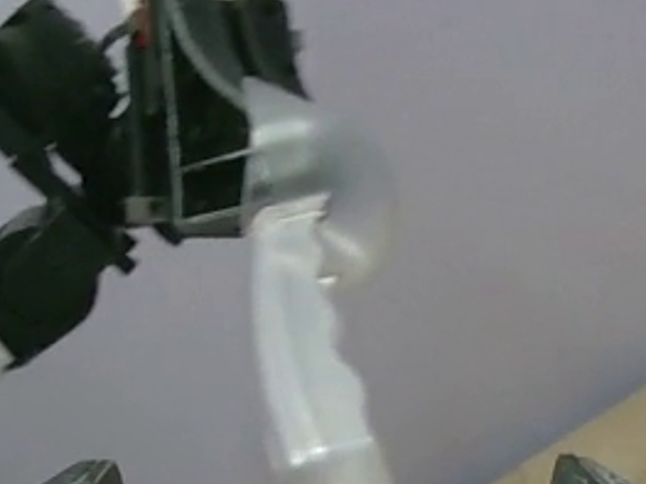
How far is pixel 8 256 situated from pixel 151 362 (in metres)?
0.364

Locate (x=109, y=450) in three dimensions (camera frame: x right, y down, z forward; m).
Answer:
(-0.189, 0.184, 0.840)

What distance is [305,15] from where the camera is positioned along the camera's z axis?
75.3 centimetres

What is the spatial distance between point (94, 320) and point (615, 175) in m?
0.447

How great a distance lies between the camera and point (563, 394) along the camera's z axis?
851mm

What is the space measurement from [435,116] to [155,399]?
0.334m

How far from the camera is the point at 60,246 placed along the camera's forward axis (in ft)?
1.531

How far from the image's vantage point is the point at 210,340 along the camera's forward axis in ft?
2.686

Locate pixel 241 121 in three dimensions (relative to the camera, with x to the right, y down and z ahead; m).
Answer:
(-0.031, -0.045, 0.380)

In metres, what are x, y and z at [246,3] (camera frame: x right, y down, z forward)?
(-0.031, -0.097, 0.415)

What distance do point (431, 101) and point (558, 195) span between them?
0.436 ft

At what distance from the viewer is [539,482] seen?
782mm

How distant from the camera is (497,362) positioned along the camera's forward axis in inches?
33.05

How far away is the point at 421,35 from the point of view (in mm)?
763

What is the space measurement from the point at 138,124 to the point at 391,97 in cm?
39.5

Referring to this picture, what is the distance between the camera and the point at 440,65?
0.771 meters

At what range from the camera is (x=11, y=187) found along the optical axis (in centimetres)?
77.5

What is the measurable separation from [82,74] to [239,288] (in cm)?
38.9
